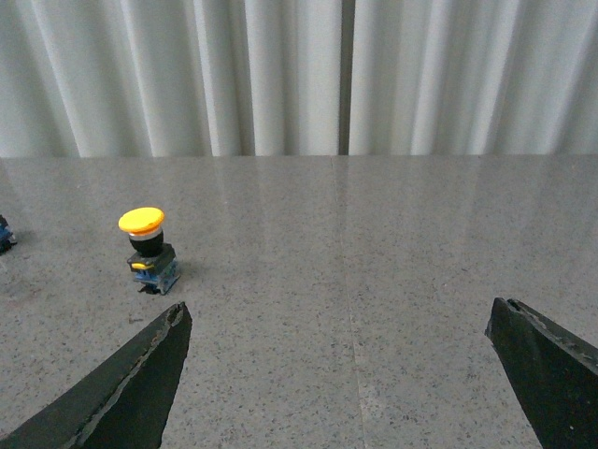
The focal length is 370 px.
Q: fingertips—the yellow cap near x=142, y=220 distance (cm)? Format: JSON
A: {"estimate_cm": 27.1}
